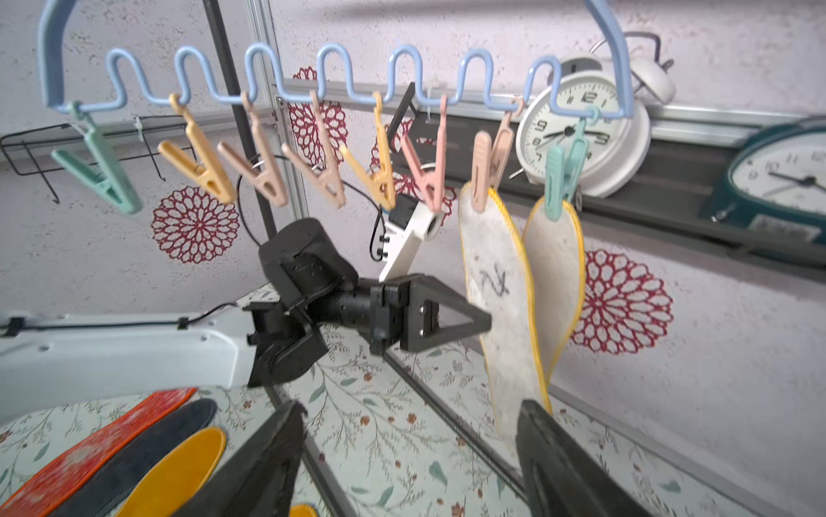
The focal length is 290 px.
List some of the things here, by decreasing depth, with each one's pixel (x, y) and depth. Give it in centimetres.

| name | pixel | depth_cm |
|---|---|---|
| yellow shoe insole | [180, 474] | 39.7 |
| white alarm clock | [617, 148] | 25.2 |
| yellow shoe insole | [500, 281] | 25.0 |
| yellow shoe insole | [554, 250] | 23.4 |
| plastic clothespin | [489, 163] | 22.3 |
| plastic clothespin | [112, 183] | 19.3 |

